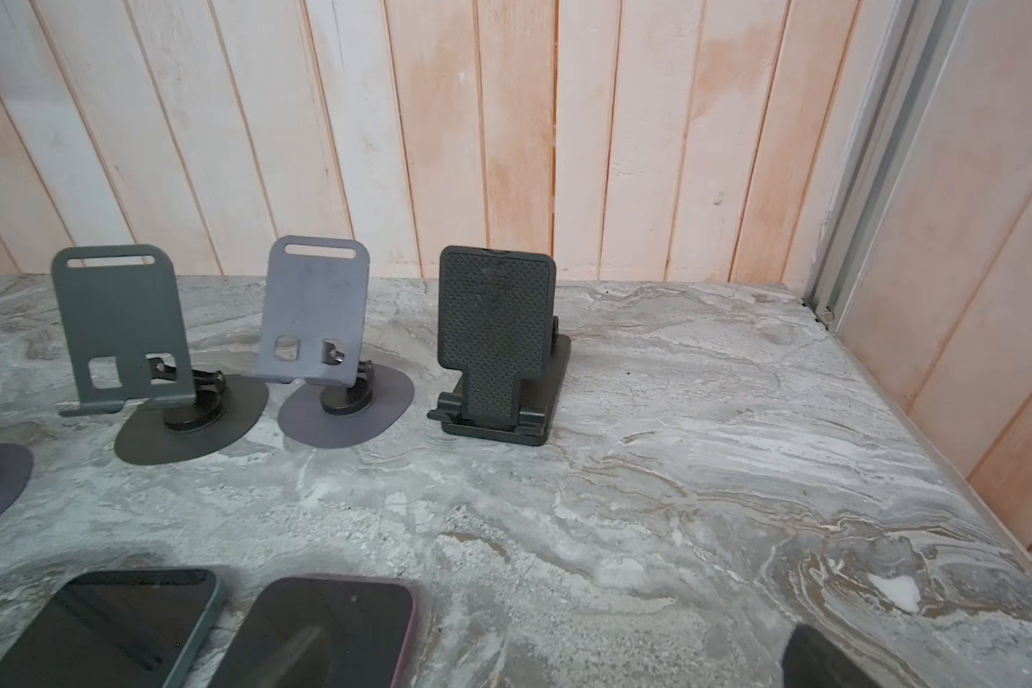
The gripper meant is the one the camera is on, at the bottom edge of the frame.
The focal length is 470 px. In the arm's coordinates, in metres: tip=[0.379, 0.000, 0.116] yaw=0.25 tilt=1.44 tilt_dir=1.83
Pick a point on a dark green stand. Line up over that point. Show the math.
Dark green stand: pixel (120, 320)
Where the gripper would land: below the picture
Error right in the picture: about -0.242 m
Error up in the picture: about 0.176 m
Picture right, in the arm's axes = (cos(yaw), sin(yaw)) = (cos(0.25), sin(0.25)) = (0.969, 0.247)
Picture up, in the arm's axes = (-sin(yaw), cos(yaw)) = (-0.247, 0.969)
Move = error right * picture right + error up * picture up = -0.242 * (0.969, 0.247) + 0.176 * (-0.247, 0.969) = (-0.278, 0.111) m
Target = tip + move = (0.379, 0.000) + (-0.278, 0.111) = (0.101, 0.111) m
Length of the move = sqrt((-0.278)^2 + 0.111^2) = 0.299 m
Lined up to begin with (within 0.02 m)? 0.299 >= 0.02, so no
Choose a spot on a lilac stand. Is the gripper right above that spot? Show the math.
Lilac stand: pixel (316, 306)
Where the gripper would land: below the picture
Error right in the picture: about -0.145 m
Error up in the picture: about 0.199 m
Picture right, in the arm's axes = (cos(yaw), sin(yaw)) = (cos(0.25), sin(0.25)) = (0.969, 0.247)
Picture up, in the arm's axes = (-sin(yaw), cos(yaw)) = (-0.247, 0.969)
Move = error right * picture right + error up * picture up = -0.145 * (0.969, 0.247) + 0.199 * (-0.247, 0.969) = (-0.190, 0.157) m
Target = tip + move = (0.379, 0.000) + (-0.190, 0.157) = (0.189, 0.157) m
Length of the move = sqrt((-0.190)^2 + 0.157^2) = 0.246 m
Lined up (within 0.02 m)? 0.246 >= 0.02, so no
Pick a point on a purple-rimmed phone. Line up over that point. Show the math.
Purple-rimmed phone: pixel (351, 628)
Where the gripper would land: below the picture
Error right in the picture: about -0.090 m
Error up in the picture: about 0.060 m
Picture right, in the arm's axes = (cos(yaw), sin(yaw)) = (cos(0.25), sin(0.25)) = (0.969, 0.247)
Picture up, in the arm's axes = (-sin(yaw), cos(yaw)) = (-0.247, 0.969)
Move = error right * picture right + error up * picture up = -0.090 * (0.969, 0.247) + 0.060 * (-0.247, 0.969) = (-0.102, 0.036) m
Target = tip + move = (0.379, 0.000) + (-0.102, 0.036) = (0.277, 0.036) m
Length of the move = sqrt((-0.102)^2 + 0.036^2) = 0.108 m
Lined up to begin with (within 0.02 m)? 0.108 >= 0.02, so no
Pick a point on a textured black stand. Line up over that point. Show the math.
Textured black stand: pixel (498, 320)
Where the gripper would land: below the picture
Error right in the picture: about -0.040 m
Error up in the picture: about 0.199 m
Picture right, in the arm's axes = (cos(yaw), sin(yaw)) = (cos(0.25), sin(0.25)) = (0.969, 0.247)
Picture up, in the arm's axes = (-sin(yaw), cos(yaw)) = (-0.247, 0.969)
Move = error right * picture right + error up * picture up = -0.040 * (0.969, 0.247) + 0.199 * (-0.247, 0.969) = (-0.088, 0.183) m
Target = tip + move = (0.379, 0.000) + (-0.088, 0.183) = (0.291, 0.183) m
Length of the move = sqrt((-0.088)^2 + 0.183^2) = 0.203 m
Lined up to begin with (within 0.02 m)? 0.203 >= 0.02, so no
